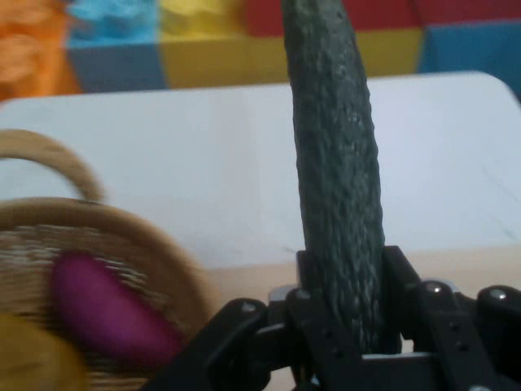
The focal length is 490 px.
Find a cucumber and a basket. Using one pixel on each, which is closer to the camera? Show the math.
Cucumber: at (335, 186), depth: about 15.7 cm
Basket: at (122, 237), depth: about 35.0 cm
Compare the depths: 15.7 < 35.0
Closer: cucumber
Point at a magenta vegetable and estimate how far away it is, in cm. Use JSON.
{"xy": [105, 305], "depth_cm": 32.6}
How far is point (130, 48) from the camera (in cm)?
80.6
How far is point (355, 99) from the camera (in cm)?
16.2
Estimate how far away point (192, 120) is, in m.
0.524
